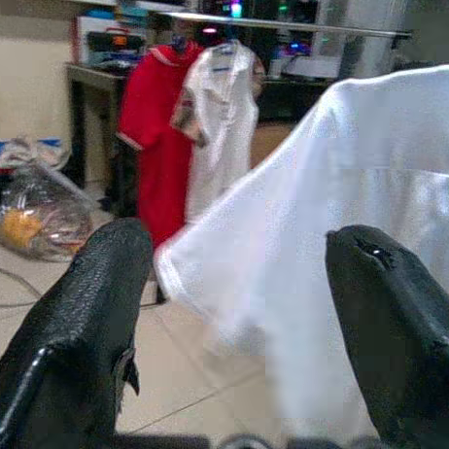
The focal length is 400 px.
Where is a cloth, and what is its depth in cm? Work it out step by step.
Position in the image: (160, 143)
Edges: (122, 139), (192, 146)
Apparent size = √((192 − 122)² + (146 − 139)²) = 70 px
Real size ≈ 20.6 cm
Distance = focal length × real size ÷ apparent size = 400 × 20.6 ÷ 70 = 117.7 cm
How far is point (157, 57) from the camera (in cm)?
110.2
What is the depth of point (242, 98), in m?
1.25
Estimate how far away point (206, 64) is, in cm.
110.0
